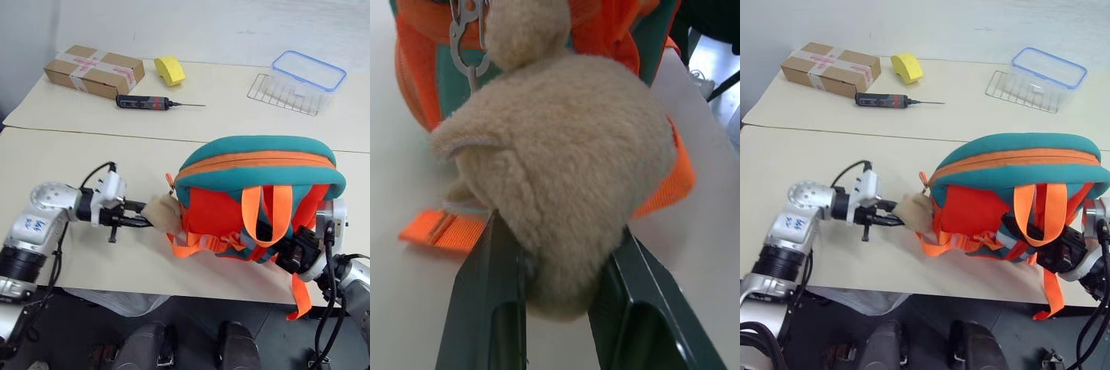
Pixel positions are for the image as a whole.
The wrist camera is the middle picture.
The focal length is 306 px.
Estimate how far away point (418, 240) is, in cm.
15.2
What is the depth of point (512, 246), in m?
0.06
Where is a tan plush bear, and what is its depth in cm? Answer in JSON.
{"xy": [565, 178], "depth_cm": 6.3}
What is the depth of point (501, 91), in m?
0.08
